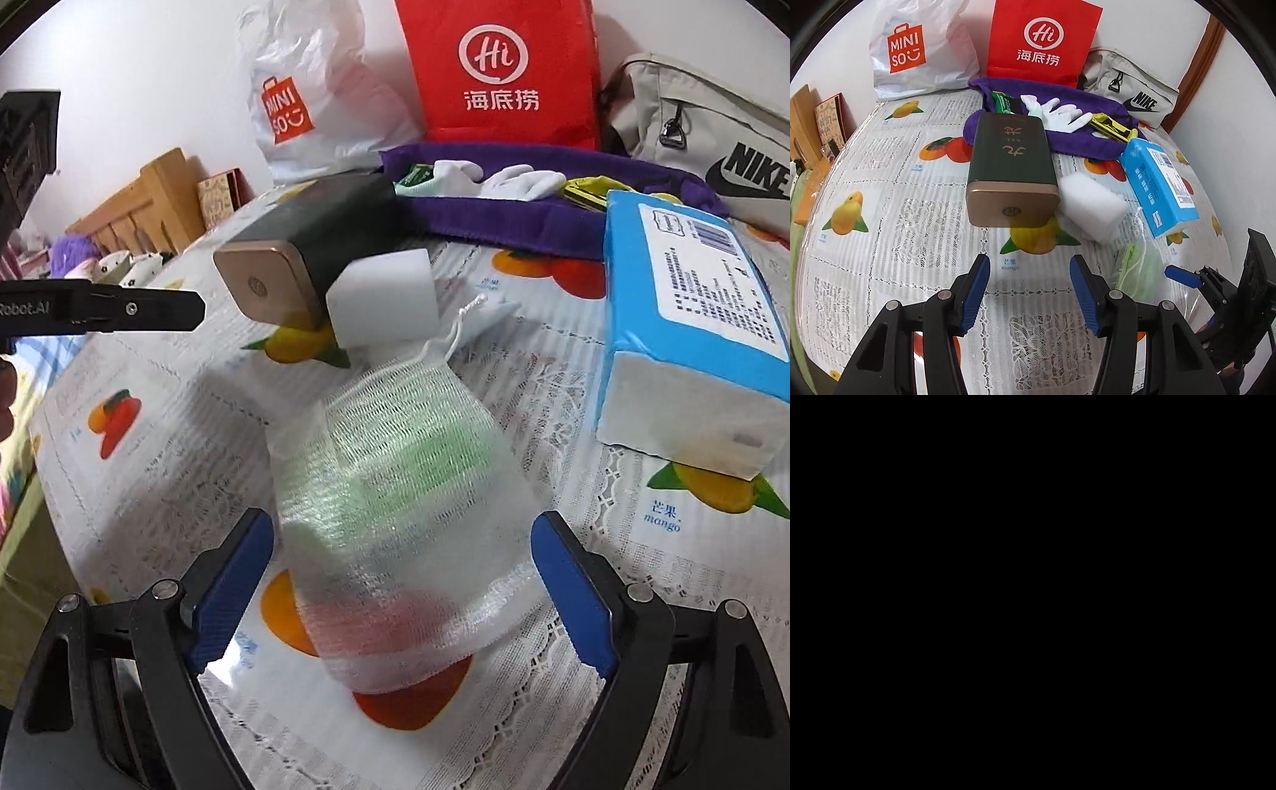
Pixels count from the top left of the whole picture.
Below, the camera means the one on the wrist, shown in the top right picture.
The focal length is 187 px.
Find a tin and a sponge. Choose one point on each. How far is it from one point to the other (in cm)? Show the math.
Tin: at (1010, 170), depth ≈ 15.4 cm
Sponge: at (1091, 207), depth ≈ 18.4 cm
Offset in the image plane ≈ 8.4 cm
Depth offset = 18.4 − 15.4 = 3.0 cm
Total distance = √(offset in the image plane² + depth offset²) = √(8.4² + 3.0²) = 8.9 cm
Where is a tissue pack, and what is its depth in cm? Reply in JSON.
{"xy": [1157, 185], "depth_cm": 21.7}
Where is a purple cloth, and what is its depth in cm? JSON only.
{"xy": [1093, 143], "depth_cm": 25.8}
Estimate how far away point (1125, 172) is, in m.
0.290
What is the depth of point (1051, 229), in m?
0.204
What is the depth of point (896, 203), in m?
0.177
